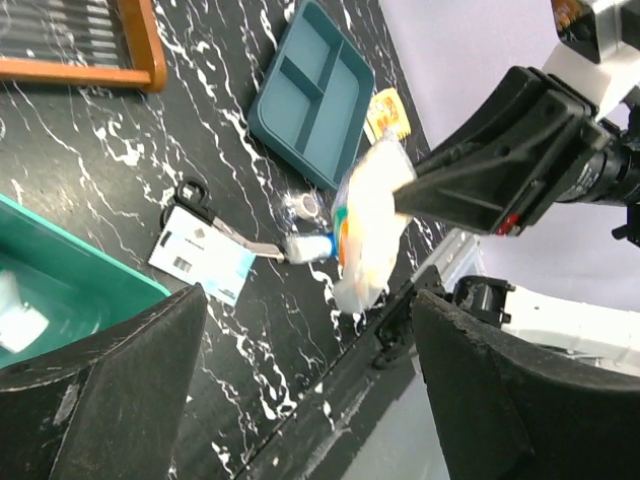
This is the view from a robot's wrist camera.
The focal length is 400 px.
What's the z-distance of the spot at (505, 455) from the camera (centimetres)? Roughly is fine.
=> 8 centimetres
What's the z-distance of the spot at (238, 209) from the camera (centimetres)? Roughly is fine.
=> 42 centimetres
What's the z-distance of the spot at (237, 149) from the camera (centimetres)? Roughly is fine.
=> 43 centimetres
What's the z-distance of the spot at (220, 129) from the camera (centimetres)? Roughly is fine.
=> 42 centimetres
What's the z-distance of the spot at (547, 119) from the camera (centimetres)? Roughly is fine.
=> 23 centimetres
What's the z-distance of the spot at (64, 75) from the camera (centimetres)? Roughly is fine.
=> 29 centimetres
